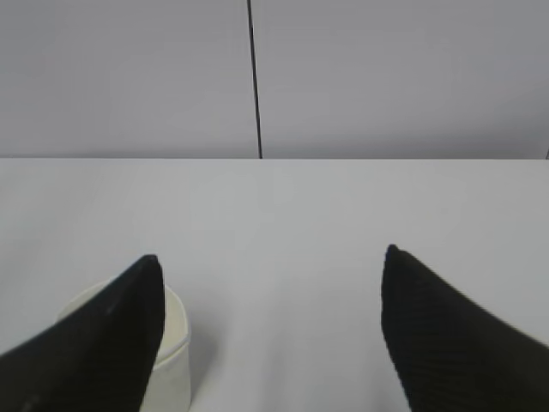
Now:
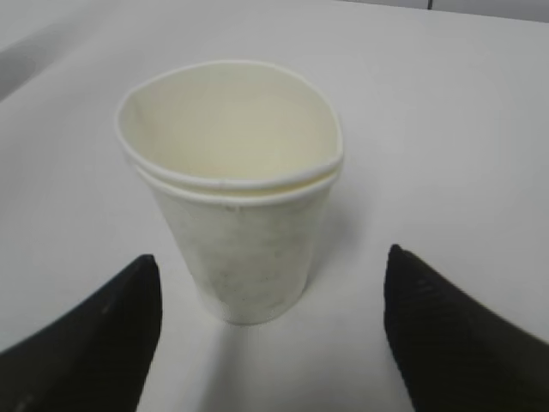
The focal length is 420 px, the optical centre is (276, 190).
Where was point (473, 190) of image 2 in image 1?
[292, 301]
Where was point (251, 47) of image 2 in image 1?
[132, 213]
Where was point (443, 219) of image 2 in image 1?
[275, 327]
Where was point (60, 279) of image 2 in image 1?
out of view
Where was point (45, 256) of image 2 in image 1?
out of view
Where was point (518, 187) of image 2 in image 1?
[318, 293]
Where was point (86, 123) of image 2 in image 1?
[5, 310]
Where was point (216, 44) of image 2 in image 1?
[103, 215]
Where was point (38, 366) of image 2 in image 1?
on the gripper
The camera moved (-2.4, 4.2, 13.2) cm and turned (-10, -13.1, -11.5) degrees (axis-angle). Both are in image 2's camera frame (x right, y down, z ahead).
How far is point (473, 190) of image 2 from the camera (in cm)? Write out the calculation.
Match in image 1: (292, 301)
Lens distortion: small
Without the rotation = (292, 301) rotated by (10, 13.1, 11.5) degrees = (373, 238)
Disparity in x = 373 - 473 = -100 px
Pixels from centre = 373 - 276 = 97 px
Depth = (focal length · move right - pixels from centre · move ahead) / disparity = (420 · (-2.4) - 97 · 13.2) / (-100) = (-1008 - 1280.4) / (-100) = -2288.4 / (-100) = 22.9 cm
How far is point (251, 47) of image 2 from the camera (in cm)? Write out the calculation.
Match in image 1: (132, 213)
Lens distortion: small
Without the rotation = (132, 213) rotated by (10, 13.1, 11.5) degrees = (237, 122)
Disparity in y = 122 - 47 = 75 px
Pixels from centre = 122 - 190 = -68 px
Depth = (focal length · move down - pixels from centre · move ahead) / disparity = (420 · 4.2 - (-68) · 13.2) / 75 = (1764 - (-897.6)) / 75 = 2661.6 / 75 = 35.5 cm
